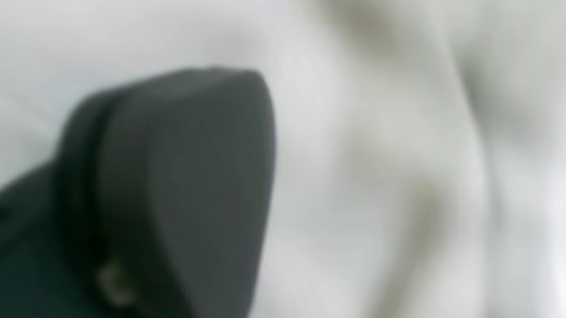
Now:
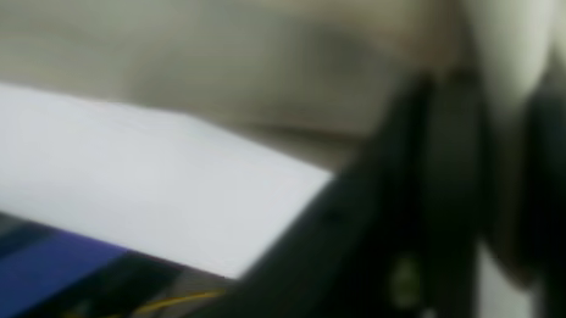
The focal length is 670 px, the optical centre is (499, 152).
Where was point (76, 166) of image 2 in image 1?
out of view
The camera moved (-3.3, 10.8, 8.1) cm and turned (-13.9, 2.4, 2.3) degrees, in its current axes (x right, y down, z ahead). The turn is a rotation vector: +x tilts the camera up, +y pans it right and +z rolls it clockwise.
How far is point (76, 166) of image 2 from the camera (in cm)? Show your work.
Match in image 1: out of view, so can't triangulate
Depth ≈ 19.0 cm
